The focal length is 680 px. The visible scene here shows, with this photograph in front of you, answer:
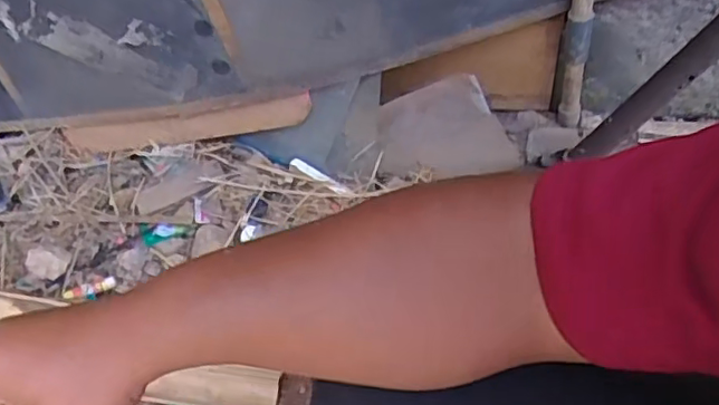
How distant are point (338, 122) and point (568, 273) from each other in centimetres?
74.3

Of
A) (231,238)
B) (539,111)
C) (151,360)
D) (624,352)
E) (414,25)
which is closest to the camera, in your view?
(624,352)

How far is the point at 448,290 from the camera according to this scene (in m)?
0.363

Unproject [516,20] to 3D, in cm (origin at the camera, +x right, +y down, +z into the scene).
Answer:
(23.4, -27.1, 100.2)

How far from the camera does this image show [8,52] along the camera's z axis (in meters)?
1.079

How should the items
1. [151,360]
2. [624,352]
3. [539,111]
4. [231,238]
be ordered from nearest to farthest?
[624,352], [151,360], [231,238], [539,111]

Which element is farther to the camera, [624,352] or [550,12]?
[550,12]

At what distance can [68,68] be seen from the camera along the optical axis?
105.5cm

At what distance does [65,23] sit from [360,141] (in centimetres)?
46.2

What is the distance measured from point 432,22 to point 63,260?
65.4cm

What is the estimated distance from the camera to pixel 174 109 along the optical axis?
1.061 m

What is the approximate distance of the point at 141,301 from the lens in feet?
1.220

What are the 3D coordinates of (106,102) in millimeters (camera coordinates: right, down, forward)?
(-405, -161, 1086)

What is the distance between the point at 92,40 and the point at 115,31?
45 millimetres

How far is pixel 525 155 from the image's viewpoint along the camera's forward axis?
1.082 metres

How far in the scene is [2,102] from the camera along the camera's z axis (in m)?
1.163

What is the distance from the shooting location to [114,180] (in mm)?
1092

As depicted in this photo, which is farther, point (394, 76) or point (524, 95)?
point (524, 95)

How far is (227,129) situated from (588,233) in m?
0.837

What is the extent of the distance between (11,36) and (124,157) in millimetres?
248

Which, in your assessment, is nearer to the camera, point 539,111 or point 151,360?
point 151,360

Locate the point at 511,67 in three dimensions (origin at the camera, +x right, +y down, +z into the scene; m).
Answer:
(0.243, -0.215, 1.072)

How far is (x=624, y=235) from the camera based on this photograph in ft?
1.002
